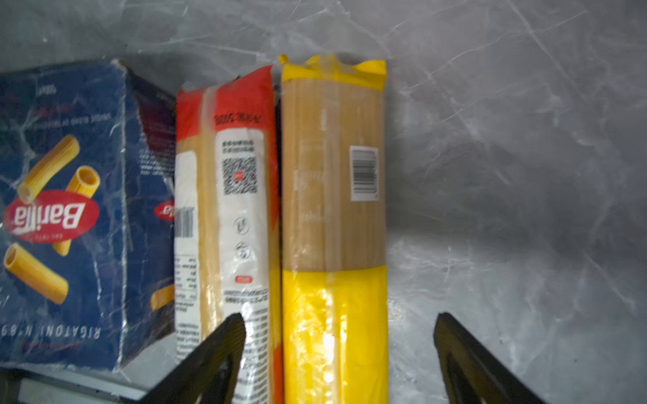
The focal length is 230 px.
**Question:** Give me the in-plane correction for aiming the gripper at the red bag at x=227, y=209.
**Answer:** Left 7.1 centimeters, then up 1.3 centimeters

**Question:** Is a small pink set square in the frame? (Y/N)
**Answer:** N

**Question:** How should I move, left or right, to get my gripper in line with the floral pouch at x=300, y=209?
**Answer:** Floral pouch not found

